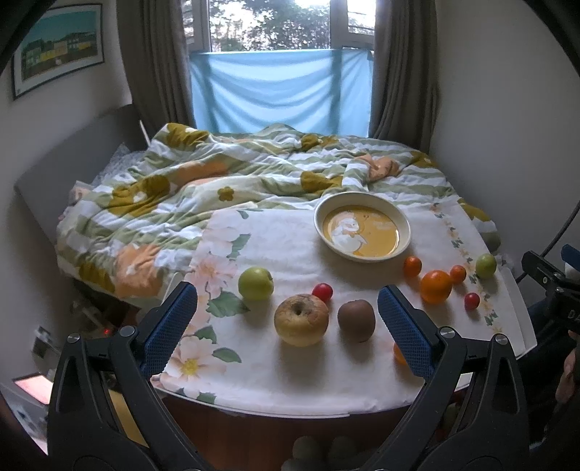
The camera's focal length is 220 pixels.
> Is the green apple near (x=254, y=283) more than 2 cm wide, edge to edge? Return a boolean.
true
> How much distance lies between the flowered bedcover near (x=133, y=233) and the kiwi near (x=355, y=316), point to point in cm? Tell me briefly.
Approximately 83.0 cm.
